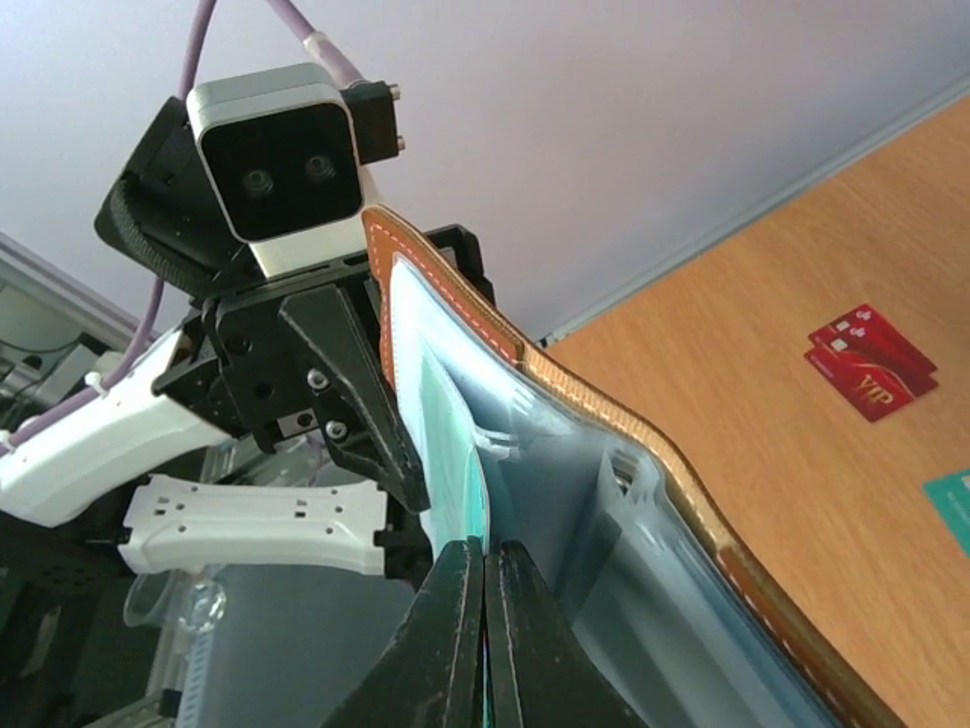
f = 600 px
If this photo were mirrored left-to-right, would the small taupe wallet at <675, 610> then appear to the right of the teal card at <948, 492>?
=> yes
A tight bounding box around the small taupe wallet at <675, 610> must grow to also include the teal card at <948, 492>. Which side edge has to be pushed outward, the left or right one?
=> right
If the teal card at <948, 492> were put where the small taupe wallet at <675, 610> is and the small taupe wallet at <675, 610> where the teal card at <948, 492> is, would the small taupe wallet at <675, 610> be moving toward the camera?
=> no
